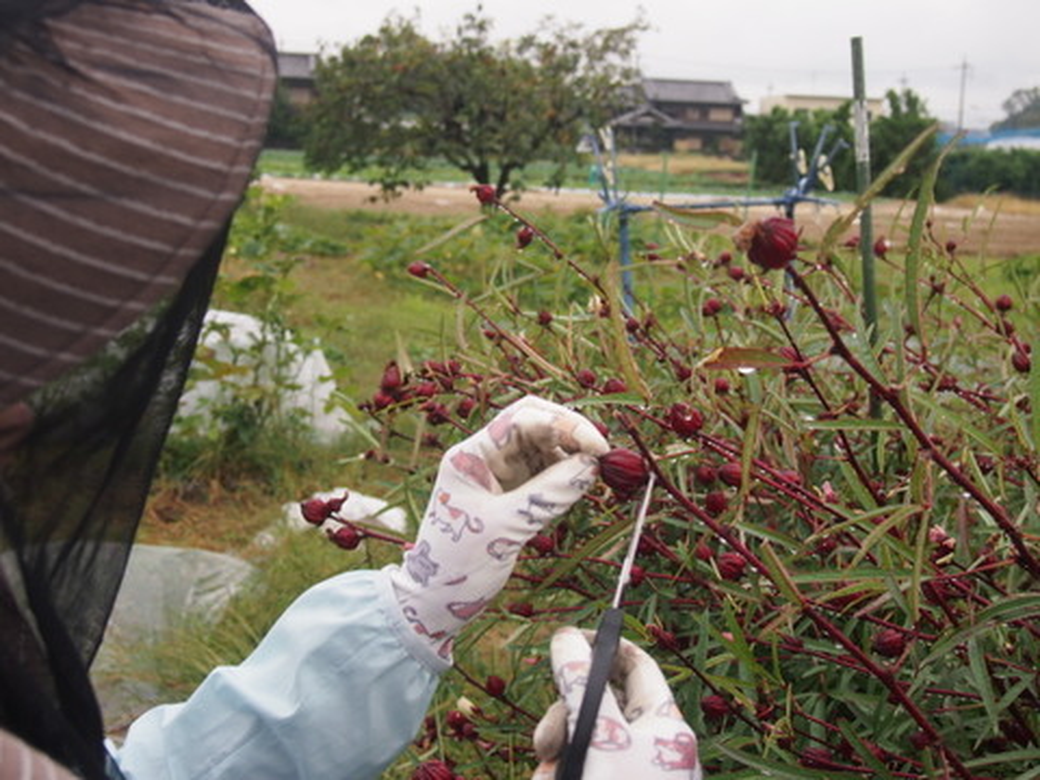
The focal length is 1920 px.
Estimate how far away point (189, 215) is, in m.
1.15
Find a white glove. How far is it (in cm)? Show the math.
Location: (492, 512)
Opposite edges: (412, 627), (566, 410)
Apparent size = √((566 - 412)² + (627 - 410)²) = 266 px
Physical size ≈ 17.1 cm
Distance = focal length × physical size / apparent size = 1920 × 17.1 / 266 = 123.4 cm
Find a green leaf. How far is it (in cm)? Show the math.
Location: (919, 239)
Opposite edges: (921, 343), (950, 141)
Apparent size = √((950 - 921)² + (343 - 141)²) = 204 px
Physical size ≈ 11.7 cm
Distance = focal length × physical size / apparent size = 1920 × 11.7 / 204 = 110.1 cm
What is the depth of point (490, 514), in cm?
122.6
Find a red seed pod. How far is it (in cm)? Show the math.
Location: (770, 243)
Opposite edges: (735, 239), (796, 245)
Apparent size = √((796 - 735)² + (245 - 239)²) = 61 px
Physical size ≈ 3.4 cm
Distance = focal length × physical size / apparent size = 1920 × 3.4 / 61 = 107.0 cm
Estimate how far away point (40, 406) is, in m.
1.14
